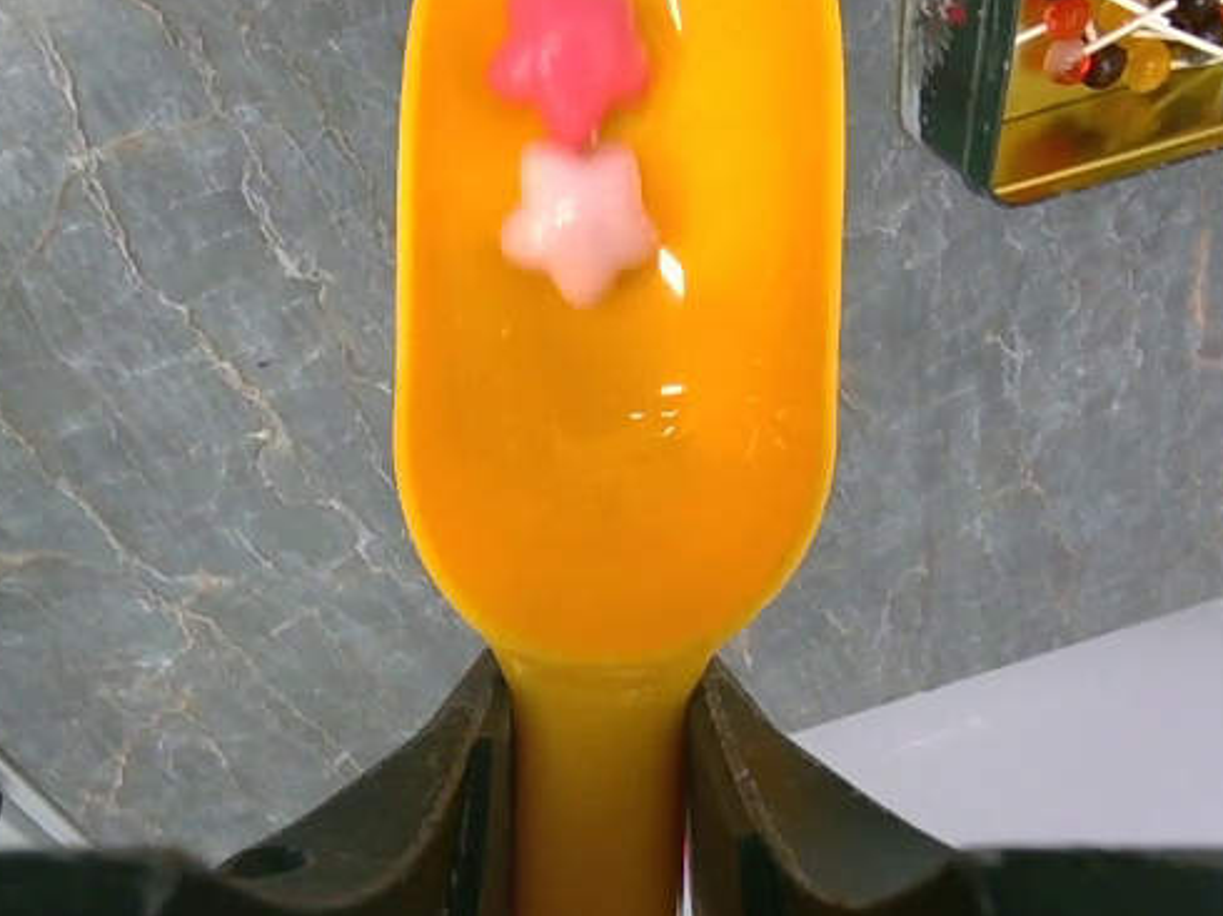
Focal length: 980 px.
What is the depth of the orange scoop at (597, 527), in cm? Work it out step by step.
True size ≈ 5.4 cm
Edge pixels: (408, 524), (815, 531)
Size in the image = sqrt((815 - 408)^2 + (531 - 524)^2) = 407 px
Depth = focal length * true size / size in the image = 980 * 5.4 / 407 = 13.0 cm
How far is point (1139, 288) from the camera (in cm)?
41.3
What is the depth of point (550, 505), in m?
0.131
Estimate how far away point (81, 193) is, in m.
0.268
